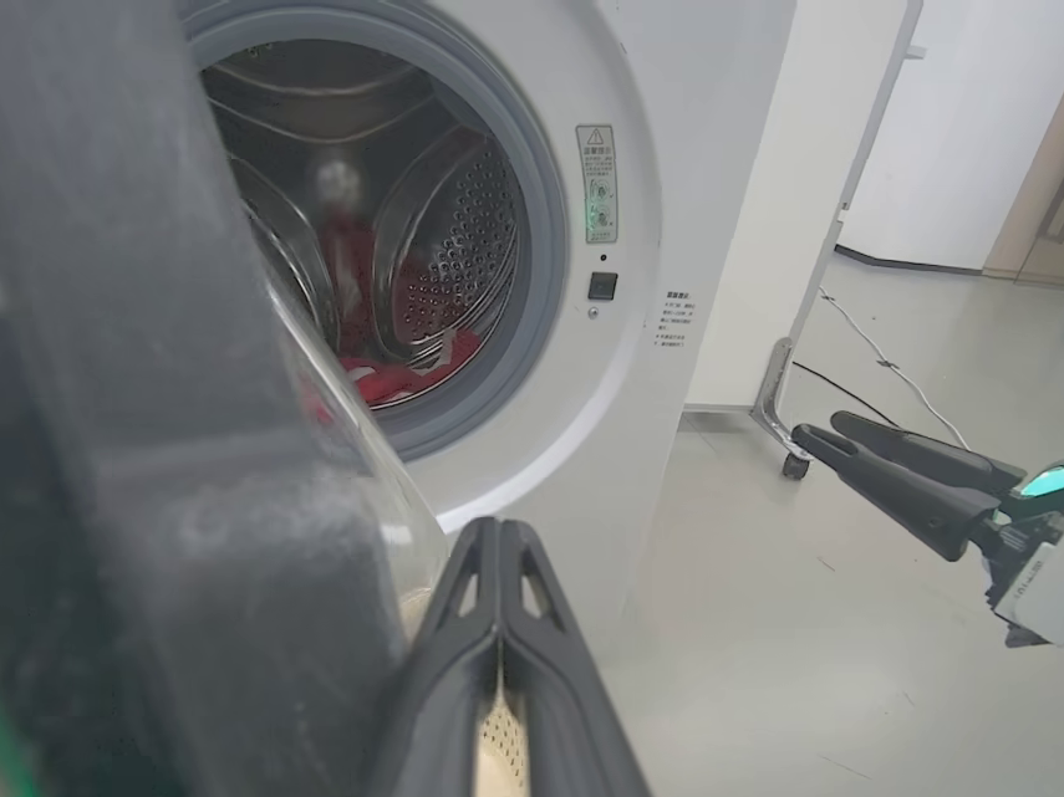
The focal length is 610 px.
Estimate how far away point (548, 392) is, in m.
0.499
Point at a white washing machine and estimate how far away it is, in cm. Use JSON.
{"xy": [452, 240], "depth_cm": 69.8}
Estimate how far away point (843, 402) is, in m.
1.484
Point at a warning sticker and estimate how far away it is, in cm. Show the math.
Position in the image: (595, 134)
Opposite edges: (594, 126), (605, 243)
Apparent span = sqrt((605 - 594)^2 + (243 - 126)^2) = 118 px
Real span ≈ 7.8 cm
Depth = focal length * real span / apparent span = 610 * 7.8 / 118 = 40.3 cm
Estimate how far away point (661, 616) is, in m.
0.790
